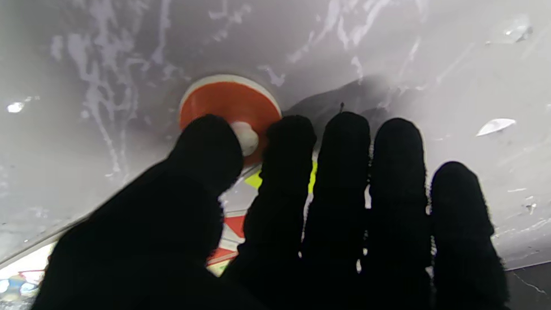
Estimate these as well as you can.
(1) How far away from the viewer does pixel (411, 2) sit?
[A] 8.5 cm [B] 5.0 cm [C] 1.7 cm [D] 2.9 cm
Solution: [A]
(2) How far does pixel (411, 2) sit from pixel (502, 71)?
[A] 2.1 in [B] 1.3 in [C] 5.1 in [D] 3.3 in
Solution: [A]
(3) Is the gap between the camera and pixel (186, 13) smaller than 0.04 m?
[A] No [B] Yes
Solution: [A]
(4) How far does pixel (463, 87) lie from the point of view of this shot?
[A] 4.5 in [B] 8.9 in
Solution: [A]
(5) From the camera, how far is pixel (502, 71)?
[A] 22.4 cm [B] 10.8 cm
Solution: [B]
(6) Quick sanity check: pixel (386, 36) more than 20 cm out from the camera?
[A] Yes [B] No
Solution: [B]
